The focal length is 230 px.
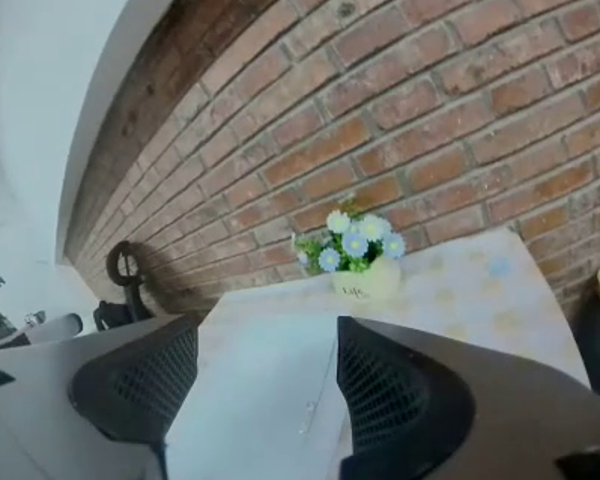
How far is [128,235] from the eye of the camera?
821 mm

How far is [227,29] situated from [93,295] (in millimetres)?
2770

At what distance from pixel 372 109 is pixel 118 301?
2.05 metres

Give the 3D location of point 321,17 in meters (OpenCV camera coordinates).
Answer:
(0.044, -0.347, 0.259)

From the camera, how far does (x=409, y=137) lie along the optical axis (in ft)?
1.10

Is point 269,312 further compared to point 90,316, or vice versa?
point 90,316

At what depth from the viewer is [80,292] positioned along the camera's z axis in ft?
5.80

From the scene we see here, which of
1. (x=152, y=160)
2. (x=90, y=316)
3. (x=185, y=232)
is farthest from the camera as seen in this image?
(x=90, y=316)

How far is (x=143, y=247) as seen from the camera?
81.8 centimetres

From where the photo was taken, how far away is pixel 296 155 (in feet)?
1.36

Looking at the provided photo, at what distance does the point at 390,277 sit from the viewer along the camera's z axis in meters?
0.40

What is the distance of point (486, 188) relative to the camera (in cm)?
33.8

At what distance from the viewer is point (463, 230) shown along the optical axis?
392mm

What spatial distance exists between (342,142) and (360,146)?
3.2 centimetres

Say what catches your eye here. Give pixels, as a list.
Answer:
- laptop (251,420)

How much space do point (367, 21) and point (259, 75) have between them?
20.7 centimetres

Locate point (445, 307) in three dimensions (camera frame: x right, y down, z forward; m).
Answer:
(0.223, 0.108, 0.325)

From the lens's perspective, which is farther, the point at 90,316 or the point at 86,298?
the point at 86,298
